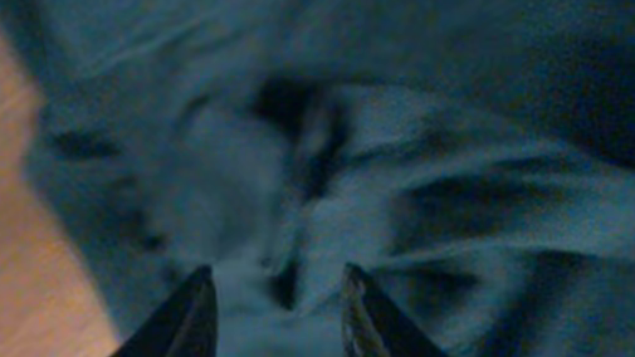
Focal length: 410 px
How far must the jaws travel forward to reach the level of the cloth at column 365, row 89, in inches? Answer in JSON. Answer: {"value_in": 2.3}
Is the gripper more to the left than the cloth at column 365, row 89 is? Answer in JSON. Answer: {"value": true}
